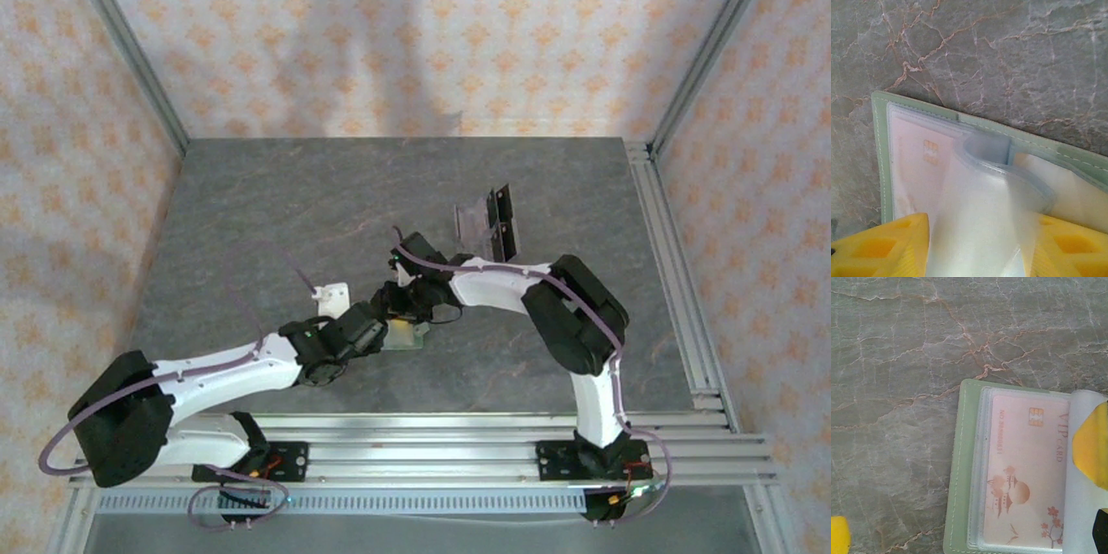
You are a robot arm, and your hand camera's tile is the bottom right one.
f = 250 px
Question: What's the range from the camera to the pink card at (1021, 474)? Answer in m.
Answer: 0.145

Question: For the next grasp on the pink card at (1021, 474), shift left or shift right?
Answer: right

Question: How far does the hand have to reach forward to get level with the holder at (955, 486)? Answer in m.
Answer: 0.046

